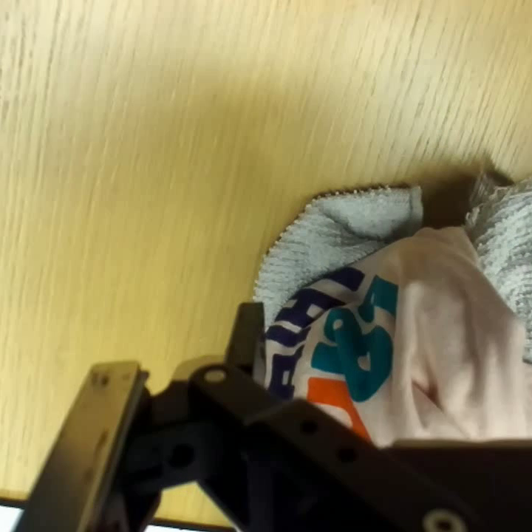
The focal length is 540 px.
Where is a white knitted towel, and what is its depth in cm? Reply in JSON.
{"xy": [349, 222], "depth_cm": 28.7}
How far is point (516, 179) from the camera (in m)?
0.303
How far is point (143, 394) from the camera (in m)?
0.110
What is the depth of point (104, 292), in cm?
28.4
